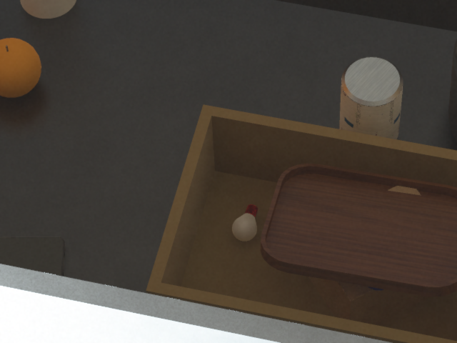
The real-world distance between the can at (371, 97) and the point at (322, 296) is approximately 24 centimeters.
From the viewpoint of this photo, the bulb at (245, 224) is 213 centimeters away.
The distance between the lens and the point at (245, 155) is 217 centimeters.
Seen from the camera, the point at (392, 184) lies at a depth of 209 centimeters.
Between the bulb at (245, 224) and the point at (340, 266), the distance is 19 centimeters.
